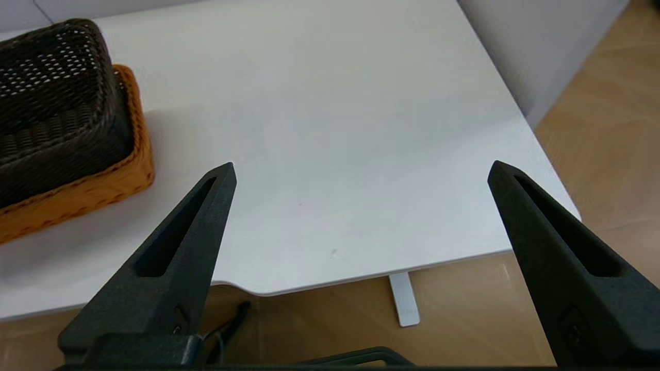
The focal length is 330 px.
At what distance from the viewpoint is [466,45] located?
583 millimetres

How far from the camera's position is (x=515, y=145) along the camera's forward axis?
0.465 metres

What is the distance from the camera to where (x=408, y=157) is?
46.4 centimetres

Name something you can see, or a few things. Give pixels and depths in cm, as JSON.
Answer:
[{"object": "dark basket", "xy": [51, 103], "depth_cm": 50.0}, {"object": "table leg", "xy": [404, 299], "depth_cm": 112.3}]

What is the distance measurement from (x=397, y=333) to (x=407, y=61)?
0.867 metres

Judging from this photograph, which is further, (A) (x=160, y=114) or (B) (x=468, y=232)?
(A) (x=160, y=114)

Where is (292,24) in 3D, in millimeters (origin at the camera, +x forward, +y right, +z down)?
(641, -73, -315)

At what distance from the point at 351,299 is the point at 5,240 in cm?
92.7

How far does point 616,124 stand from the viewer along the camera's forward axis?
59.33 inches

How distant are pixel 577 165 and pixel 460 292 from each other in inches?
31.91

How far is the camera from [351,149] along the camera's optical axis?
477 mm

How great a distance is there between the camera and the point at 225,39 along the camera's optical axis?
62.8 centimetres

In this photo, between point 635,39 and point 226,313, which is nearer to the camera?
point 226,313

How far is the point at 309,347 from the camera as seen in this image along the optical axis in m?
1.075

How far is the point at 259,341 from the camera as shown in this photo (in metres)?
1.093

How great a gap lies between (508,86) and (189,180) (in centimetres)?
55.0

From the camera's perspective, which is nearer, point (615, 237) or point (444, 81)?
point (444, 81)

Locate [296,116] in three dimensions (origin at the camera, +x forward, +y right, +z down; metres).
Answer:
(0.515, -0.053, -0.110)
